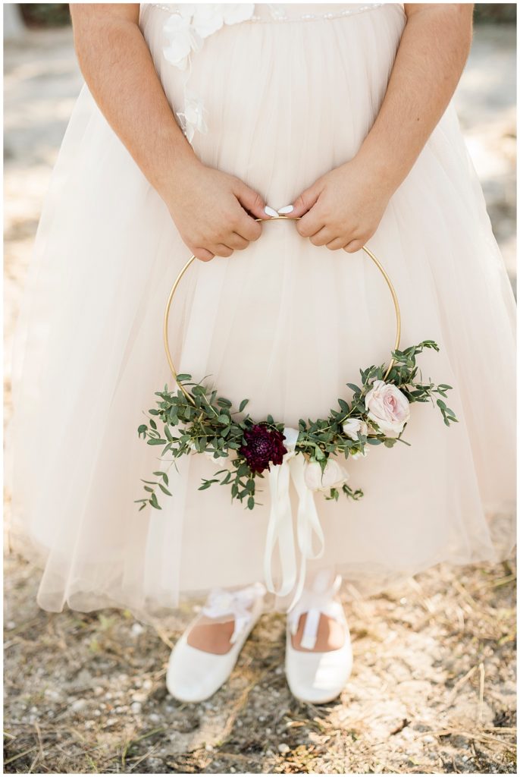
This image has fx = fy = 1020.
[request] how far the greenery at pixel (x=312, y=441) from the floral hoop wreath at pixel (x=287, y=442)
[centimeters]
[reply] approx 2.5cm
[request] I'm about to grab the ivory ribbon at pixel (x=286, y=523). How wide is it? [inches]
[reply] 2.1in wide.
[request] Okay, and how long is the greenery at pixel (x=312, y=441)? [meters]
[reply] It measures roughly 0.301m.
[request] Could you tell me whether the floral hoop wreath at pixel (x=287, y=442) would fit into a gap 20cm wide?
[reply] Nope
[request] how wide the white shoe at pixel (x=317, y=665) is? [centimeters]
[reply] I'd say 7.5cm.
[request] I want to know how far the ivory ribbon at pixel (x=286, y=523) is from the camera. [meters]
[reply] The camera is 1.065m from the ivory ribbon at pixel (x=286, y=523).
